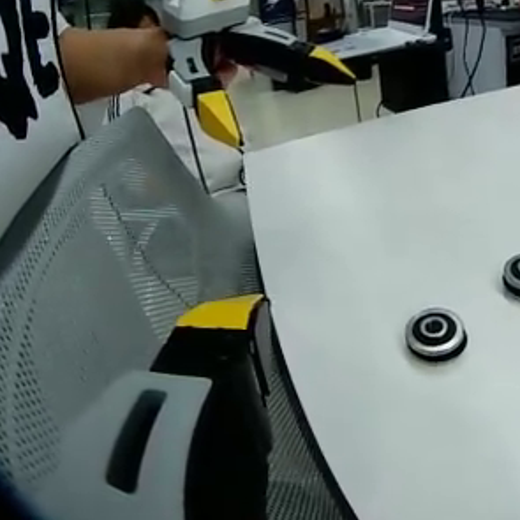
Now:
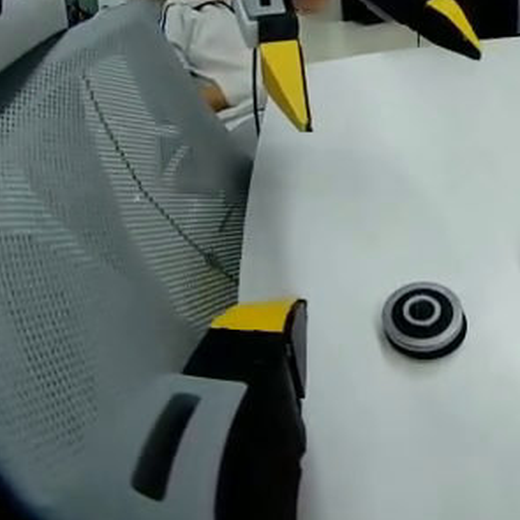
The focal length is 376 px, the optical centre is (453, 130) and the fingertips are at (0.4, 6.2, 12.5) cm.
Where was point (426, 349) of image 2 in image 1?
[439, 353]
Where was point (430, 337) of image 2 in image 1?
[442, 344]
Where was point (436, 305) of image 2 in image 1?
[443, 322]
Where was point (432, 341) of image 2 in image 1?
[444, 347]
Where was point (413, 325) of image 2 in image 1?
[429, 337]
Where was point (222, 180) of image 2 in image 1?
[228, 253]
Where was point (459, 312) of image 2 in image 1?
[460, 325]
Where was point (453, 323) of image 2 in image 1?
[457, 333]
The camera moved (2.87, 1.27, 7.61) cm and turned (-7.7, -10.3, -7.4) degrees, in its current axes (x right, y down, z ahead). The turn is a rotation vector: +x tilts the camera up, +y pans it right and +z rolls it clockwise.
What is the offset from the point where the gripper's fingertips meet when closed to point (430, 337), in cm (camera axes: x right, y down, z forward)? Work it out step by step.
In image 1: (442, 344)
Lens distortion: too large to triangulate
Estimated depth ~ 15.9 cm
Right of the camera ~ -1.1 cm
Down from the camera ~ 9.9 cm
From the fingertips = (right, down, depth) - fingertips = (-1.1, 9.9, 15.9) - (0.4, 6.2, 12.5) = (-1.5, 3.7, 3.4) cm
Between the fingers? no
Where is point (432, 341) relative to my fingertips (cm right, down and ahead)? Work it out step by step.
In image 1: (444, 347)
Lens distortion: large, but it mostly cancels out here
Corrected for the turn = (444, 347) rotated by (7.7, 10.3, 7.4) degrees = (487, 287)
Disparity in x = 487 - 432 = 55 px
Pixels from centre = 487 - 453 = 34 px
Depth = (focal length * move right - pixels from centre * move ahead) / disparity = (376 * 2.87 - 34 * 7.61) / 55 = (1079.12 - 258.74) / 55 = 820.38 / 55 = 14.9 cm
Right of the camera ~ -1.0 cm
Down from the camera ~ 9.4 cm
From the fingertips = (right, down, depth) - fingertips = (-1.0, 9.4, 14.9) - (0.4, 6.2, 12.5) = (-1.4, 3.2, 2.4) cm
Between the fingers? no
